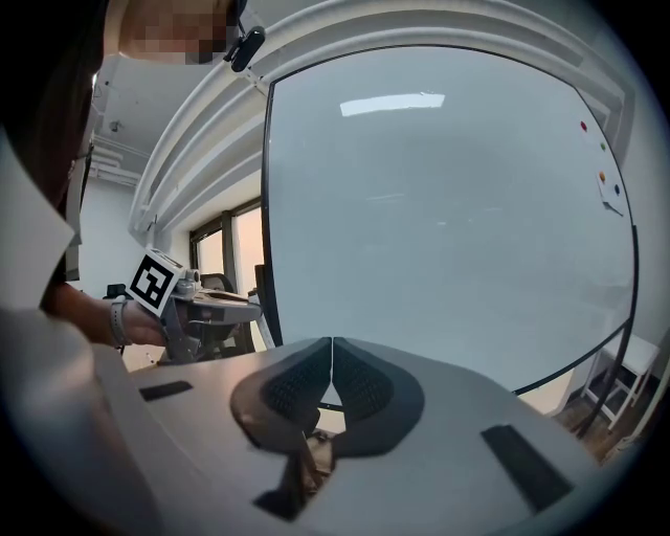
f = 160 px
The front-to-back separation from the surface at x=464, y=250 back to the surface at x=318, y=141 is 6.3 centimetres.
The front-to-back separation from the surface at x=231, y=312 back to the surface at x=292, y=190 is 9.6 centimetres.
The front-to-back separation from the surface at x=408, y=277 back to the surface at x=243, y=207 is 109.8 centimetres.
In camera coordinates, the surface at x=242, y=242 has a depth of 140.9 centimetres.
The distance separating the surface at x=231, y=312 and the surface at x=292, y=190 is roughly 23.9 centimetres.
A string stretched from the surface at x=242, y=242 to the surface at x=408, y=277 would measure 158.1 centimetres.
